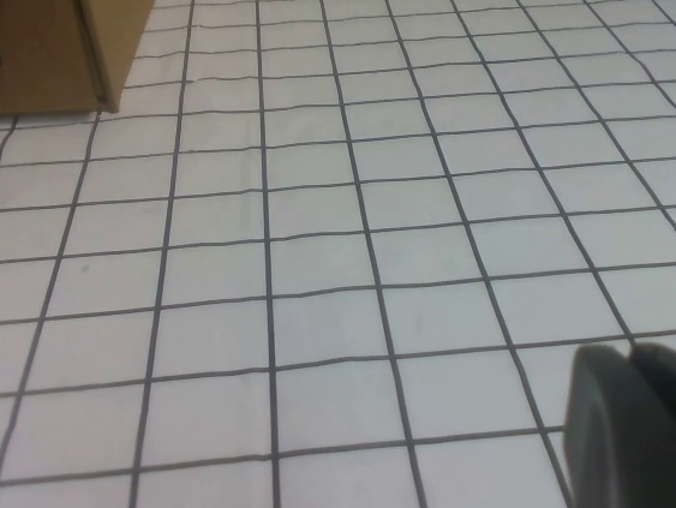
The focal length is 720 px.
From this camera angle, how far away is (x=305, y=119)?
427 millimetres

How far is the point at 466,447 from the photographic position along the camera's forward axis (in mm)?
257

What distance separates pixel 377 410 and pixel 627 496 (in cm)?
19.6

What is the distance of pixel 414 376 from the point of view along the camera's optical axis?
280 millimetres

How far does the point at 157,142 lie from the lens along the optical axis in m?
0.411

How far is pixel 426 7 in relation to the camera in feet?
1.783

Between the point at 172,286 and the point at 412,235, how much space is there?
0.372 ft

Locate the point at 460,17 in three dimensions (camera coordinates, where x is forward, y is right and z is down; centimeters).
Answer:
(52.9, 8.9, -17.2)

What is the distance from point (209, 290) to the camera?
12.60 inches

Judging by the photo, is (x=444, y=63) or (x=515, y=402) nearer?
(x=515, y=402)

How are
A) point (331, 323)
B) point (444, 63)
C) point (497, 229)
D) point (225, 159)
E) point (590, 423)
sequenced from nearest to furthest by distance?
point (590, 423) → point (331, 323) → point (497, 229) → point (225, 159) → point (444, 63)

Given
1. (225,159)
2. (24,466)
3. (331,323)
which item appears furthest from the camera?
(225,159)

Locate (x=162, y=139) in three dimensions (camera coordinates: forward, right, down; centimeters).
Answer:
(41.4, -9.9, -6.5)

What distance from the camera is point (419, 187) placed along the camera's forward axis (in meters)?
0.373

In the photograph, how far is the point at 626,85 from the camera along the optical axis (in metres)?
0.447

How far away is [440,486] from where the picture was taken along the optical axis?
0.803 feet

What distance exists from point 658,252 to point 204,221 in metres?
0.214

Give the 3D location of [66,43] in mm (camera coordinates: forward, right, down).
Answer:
(403, -148, -115)

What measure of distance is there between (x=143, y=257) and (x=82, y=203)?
0.057m

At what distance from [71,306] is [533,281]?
0.201 metres

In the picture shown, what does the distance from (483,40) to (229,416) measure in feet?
1.114

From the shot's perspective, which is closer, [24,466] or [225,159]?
[24,466]

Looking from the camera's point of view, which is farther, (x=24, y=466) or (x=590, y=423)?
(x=24, y=466)
